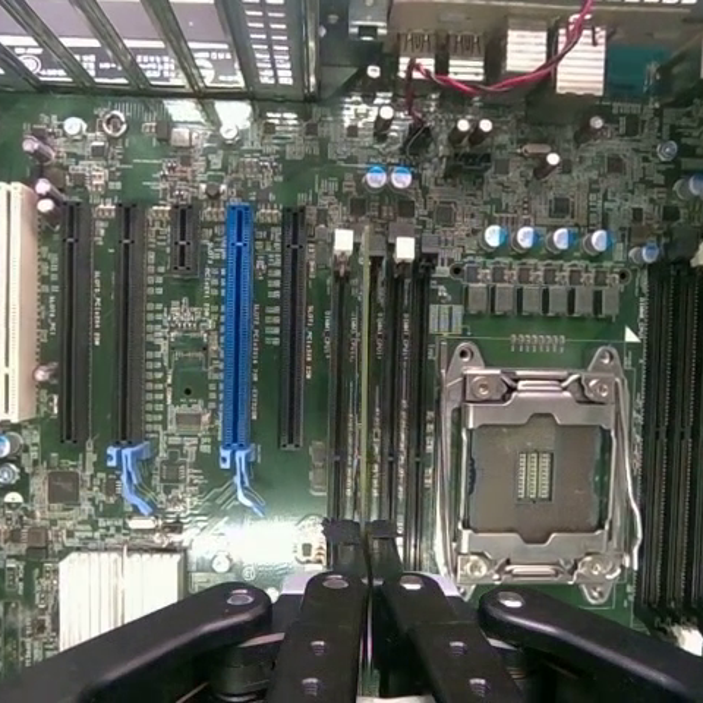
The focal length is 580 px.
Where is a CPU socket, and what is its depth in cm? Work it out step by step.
Position in the image: (535, 440)
Endpoints: (535, 581), (542, 369)
Apparent size = √((542 − 535)² + (581 − 369)²) = 212 px
True size ≈ 8.3 cm
Depth = focal length × true size ÷ apparent size = 580 × 8.3 ÷ 212 = 22.7 cm
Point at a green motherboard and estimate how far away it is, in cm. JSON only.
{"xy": [391, 271], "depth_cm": 21.9}
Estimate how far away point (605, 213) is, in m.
0.23
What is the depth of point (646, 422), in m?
0.23
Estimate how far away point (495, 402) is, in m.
0.22
